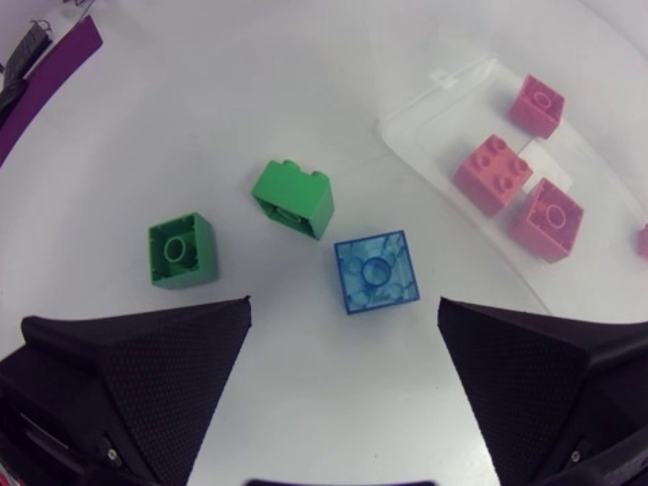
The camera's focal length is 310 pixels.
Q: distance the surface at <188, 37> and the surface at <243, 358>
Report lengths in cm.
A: approx. 28.5 centimeters
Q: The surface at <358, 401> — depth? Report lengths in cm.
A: approx. 13.4 centimeters
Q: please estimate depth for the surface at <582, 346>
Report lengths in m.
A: approx. 0.037 meters
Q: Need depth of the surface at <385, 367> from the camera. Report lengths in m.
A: approx. 0.138 meters
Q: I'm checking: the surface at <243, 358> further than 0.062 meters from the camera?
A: yep
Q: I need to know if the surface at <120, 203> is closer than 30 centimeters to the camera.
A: yep
